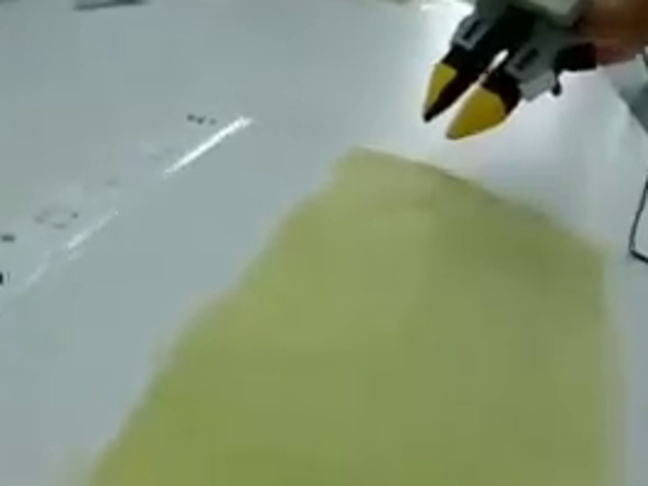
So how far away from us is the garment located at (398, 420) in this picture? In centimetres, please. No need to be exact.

22 cm

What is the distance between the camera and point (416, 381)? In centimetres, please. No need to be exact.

24 cm

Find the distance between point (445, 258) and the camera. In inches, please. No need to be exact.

13 in

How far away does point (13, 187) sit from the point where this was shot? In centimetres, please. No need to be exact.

30 cm

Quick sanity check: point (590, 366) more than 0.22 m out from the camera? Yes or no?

yes

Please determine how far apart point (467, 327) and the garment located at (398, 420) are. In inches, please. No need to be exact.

3 in

